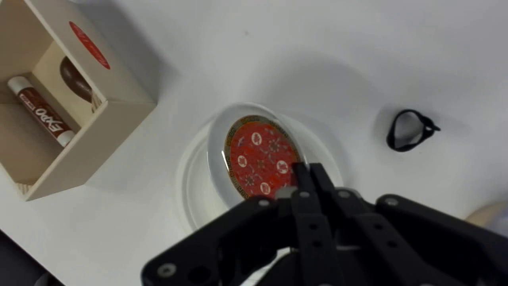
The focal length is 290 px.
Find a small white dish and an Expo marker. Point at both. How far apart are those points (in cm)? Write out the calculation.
Small white dish: pixel (258, 155), depth ~ 21.1 cm
Expo marker: pixel (41, 111), depth ~ 29.1 cm
Difference in the image plane ~ 22.0 cm
Depth difference = 29.1 - 21.1 = 8.0 cm
Distance = sqrt(difference in the image plane**2 + depth difference**2) = sqrt(22.0**2 + 8.0**2) = 23.4 cm
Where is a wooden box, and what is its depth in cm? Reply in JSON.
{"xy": [127, 119], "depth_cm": 26.0}
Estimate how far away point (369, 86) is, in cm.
22.3
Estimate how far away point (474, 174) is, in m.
0.212
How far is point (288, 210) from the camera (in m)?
0.124
